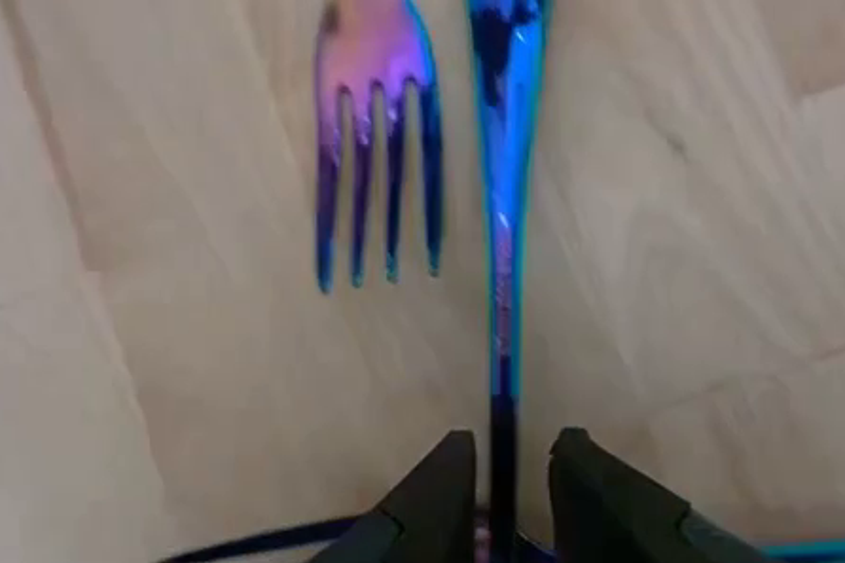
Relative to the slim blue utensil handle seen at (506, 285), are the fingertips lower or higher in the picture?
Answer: lower
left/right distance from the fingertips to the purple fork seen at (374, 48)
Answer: left 0.026 metres
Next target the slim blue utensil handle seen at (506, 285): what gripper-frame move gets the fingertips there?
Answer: left 0.001 metres, up 0.025 metres, forward 0.016 metres
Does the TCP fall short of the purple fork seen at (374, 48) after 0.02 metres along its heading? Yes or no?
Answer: yes
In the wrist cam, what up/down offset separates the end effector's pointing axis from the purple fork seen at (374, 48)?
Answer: up 0.068 metres
